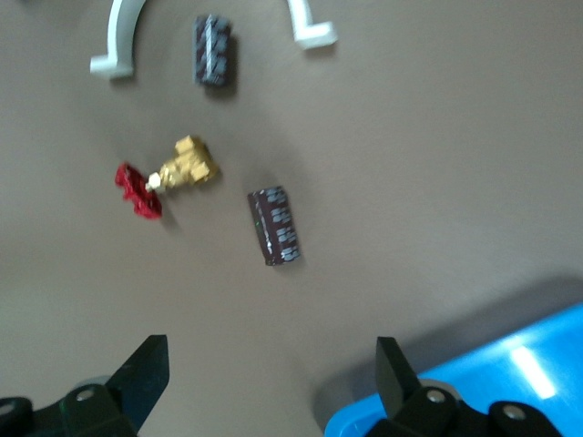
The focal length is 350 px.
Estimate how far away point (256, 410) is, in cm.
33.7
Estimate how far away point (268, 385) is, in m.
0.331
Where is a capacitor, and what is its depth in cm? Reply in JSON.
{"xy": [276, 226], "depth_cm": 27.9}
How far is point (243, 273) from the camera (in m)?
0.318
